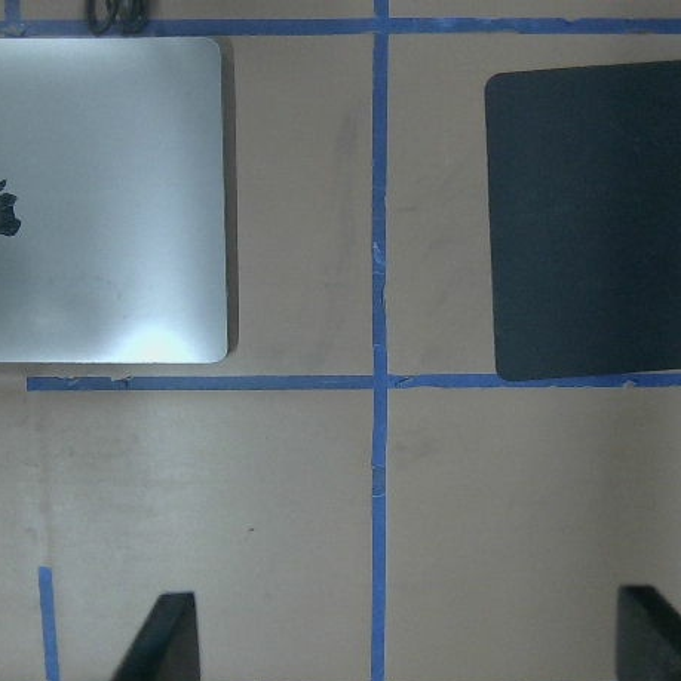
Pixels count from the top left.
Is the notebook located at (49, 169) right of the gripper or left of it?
left
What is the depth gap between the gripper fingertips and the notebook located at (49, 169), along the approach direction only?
around 31.6 cm
